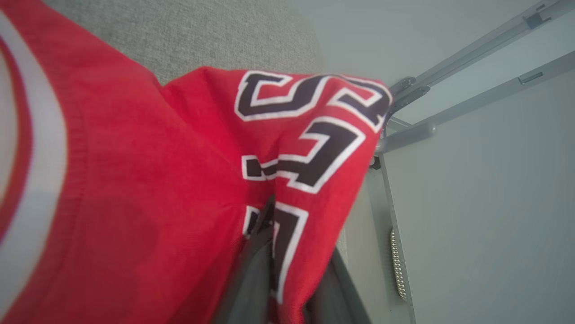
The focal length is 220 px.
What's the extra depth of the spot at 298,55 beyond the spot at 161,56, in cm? 7.8 cm
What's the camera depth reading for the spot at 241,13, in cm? 17.4 cm
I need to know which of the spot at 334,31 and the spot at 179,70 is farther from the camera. The spot at 334,31
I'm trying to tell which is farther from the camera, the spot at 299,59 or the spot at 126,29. The spot at 299,59
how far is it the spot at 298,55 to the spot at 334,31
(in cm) 34.0 cm
